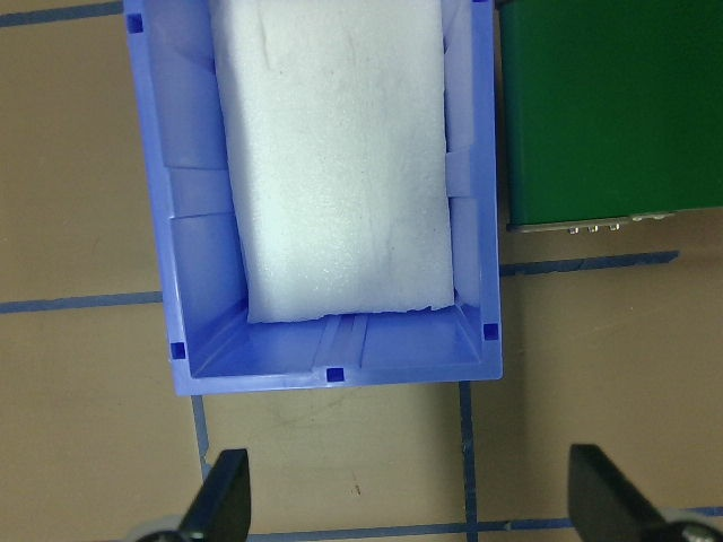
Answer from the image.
Prompt: How far would I have to move to get from the surface at (181, 335) to the surface at (369, 398) in a straight line (cm)?
Response: 20.0 cm

Prompt: How far would I have to move to get from the surface at (353, 33) to the surface at (541, 165) in a straight line (cm)?
Response: 16.9 cm

Prompt: How far would I have to move to get from the surface at (197, 400) to the surface at (498, 522) in a straight line (cm)?
Response: 29.7 cm

Prompt: Verify: the surface at (197, 400) has smaller depth from the camera than the surface at (541, 165).
Response: No

Prompt: Which object has the greater depth, the surface at (369, 398) or the surface at (181, 335)?
Response: The surface at (369, 398)

Prompt: what depth is the surface at (353, 33) at
Use cm.
Response: 38.7 cm

Prompt: Depth check: is the surface at (498, 522) in front of the surface at (468, 160) from the camera's point of view?
Response: No

